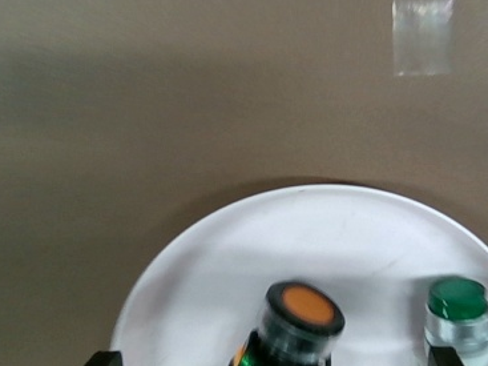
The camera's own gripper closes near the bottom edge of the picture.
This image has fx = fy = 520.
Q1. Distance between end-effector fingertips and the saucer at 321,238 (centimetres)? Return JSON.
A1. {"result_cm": 6.2}

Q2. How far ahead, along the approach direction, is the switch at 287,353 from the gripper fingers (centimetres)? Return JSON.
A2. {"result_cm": 3.2}

